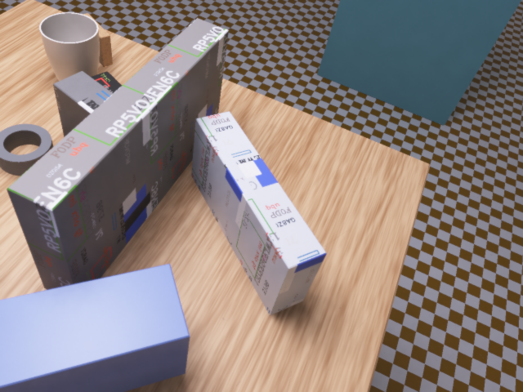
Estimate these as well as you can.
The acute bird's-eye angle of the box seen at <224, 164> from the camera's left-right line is 62 deg.
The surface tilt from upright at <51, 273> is 0 deg.
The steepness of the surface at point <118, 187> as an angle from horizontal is 90 deg.
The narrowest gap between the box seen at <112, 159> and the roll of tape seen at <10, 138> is 3.1 in.
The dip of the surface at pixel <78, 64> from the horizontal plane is 85 deg.
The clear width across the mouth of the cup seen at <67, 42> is 2.1 in.
